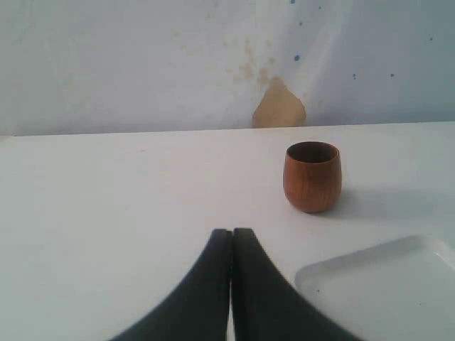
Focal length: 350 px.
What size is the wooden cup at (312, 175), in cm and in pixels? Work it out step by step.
True size ~ 9.8 cm
Edges: (312, 141), (312, 212)
Apparent size = 212 - 141 = 71 px
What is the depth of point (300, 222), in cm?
43.8
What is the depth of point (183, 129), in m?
0.792
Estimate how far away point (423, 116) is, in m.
0.730
